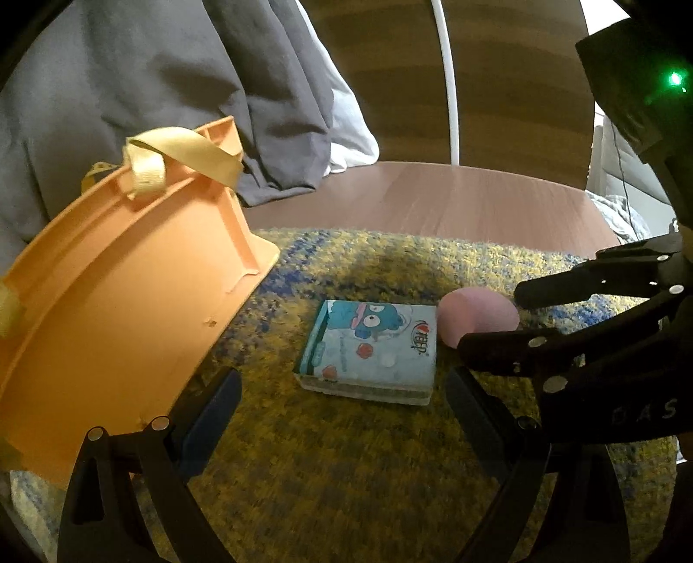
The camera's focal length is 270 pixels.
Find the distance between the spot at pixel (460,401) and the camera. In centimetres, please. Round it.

9 cm.

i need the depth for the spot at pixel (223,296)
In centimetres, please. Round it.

20 cm.

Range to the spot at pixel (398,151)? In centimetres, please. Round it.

42 cm.

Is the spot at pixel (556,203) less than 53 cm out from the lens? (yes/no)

Yes.

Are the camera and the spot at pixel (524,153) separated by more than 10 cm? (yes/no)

Yes.

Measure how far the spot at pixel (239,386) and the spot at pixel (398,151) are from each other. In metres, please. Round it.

0.46 m.

